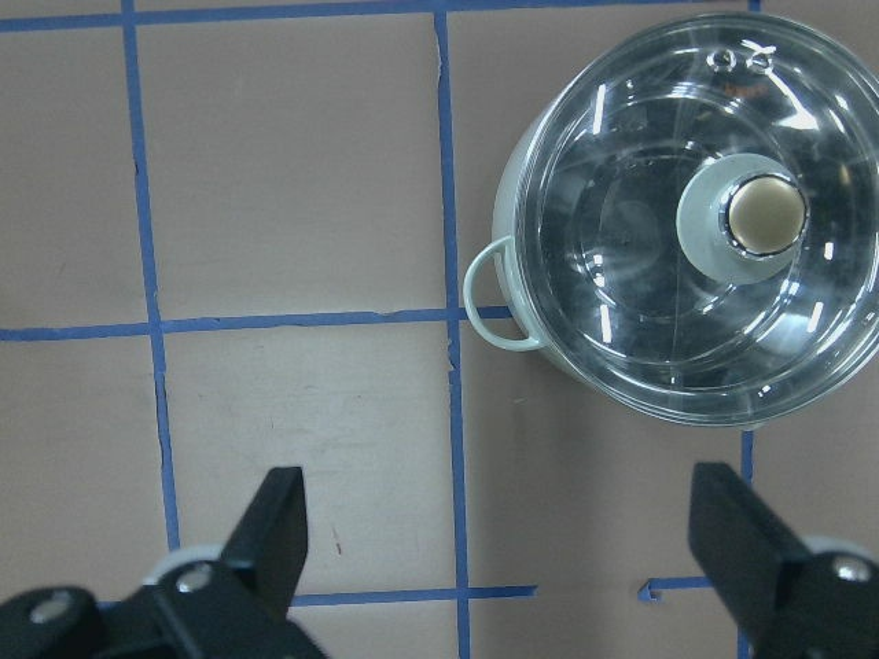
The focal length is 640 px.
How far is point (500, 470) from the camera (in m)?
0.525
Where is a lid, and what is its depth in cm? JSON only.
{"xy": [697, 239], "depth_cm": 33.9}
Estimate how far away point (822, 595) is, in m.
0.094
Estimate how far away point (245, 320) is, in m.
0.510
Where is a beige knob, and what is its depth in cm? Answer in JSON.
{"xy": [767, 209], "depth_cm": 31.7}
